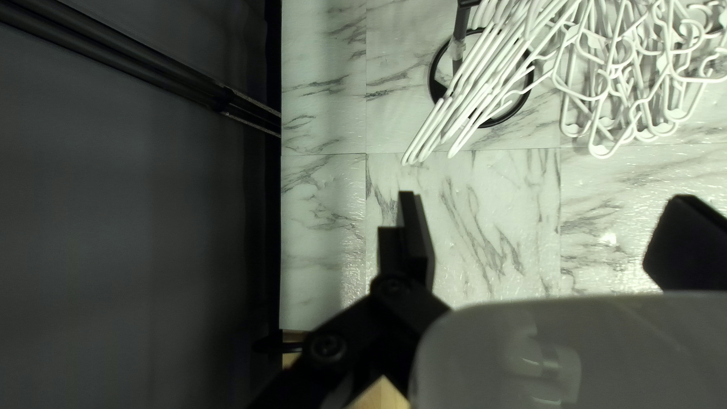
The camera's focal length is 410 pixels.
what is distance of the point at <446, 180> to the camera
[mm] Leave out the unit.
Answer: 681
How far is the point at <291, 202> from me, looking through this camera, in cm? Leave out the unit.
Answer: 74.2
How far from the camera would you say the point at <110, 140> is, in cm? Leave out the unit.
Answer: 53.4
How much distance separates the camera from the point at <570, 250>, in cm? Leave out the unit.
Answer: 63.1
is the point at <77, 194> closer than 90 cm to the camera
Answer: Yep
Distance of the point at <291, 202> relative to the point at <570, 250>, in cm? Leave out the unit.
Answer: 46.3
